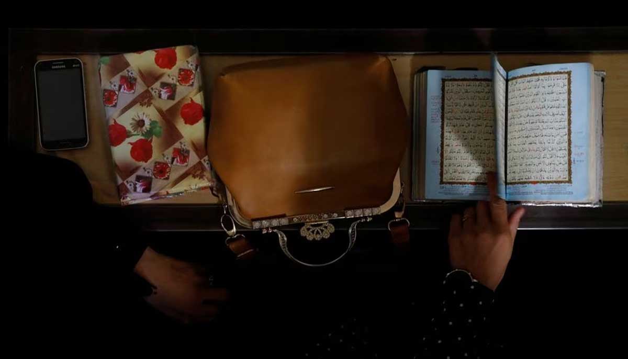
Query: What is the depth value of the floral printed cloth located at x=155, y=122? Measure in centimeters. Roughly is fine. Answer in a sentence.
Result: From the viewpoint of this photo, the floral printed cloth located at x=155, y=122 is 98 cm away.
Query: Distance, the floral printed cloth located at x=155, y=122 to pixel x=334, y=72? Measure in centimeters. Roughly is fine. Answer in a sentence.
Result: The distance from the floral printed cloth located at x=155, y=122 to pixel x=334, y=72 is 29 cm.
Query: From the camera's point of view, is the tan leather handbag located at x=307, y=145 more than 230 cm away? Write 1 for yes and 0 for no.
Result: 0
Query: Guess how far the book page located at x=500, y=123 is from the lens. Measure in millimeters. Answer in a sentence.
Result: The z-distance from the camera to the book page located at x=500, y=123 is 937 mm.
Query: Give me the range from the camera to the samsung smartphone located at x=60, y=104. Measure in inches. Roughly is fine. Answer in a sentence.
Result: The depth of the samsung smartphone located at x=60, y=104 is 40 in.
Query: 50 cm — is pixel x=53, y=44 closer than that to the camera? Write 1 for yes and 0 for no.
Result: 0
